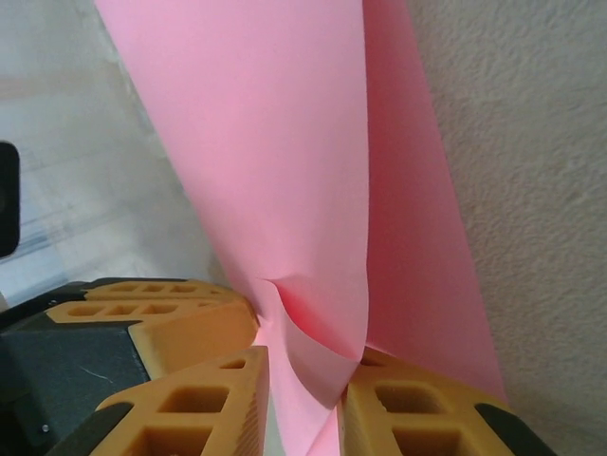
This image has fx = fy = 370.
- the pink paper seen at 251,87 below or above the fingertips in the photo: above
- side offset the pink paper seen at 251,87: left 0.013 m
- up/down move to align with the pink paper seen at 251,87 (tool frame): up 0.061 m
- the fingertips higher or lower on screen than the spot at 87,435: higher
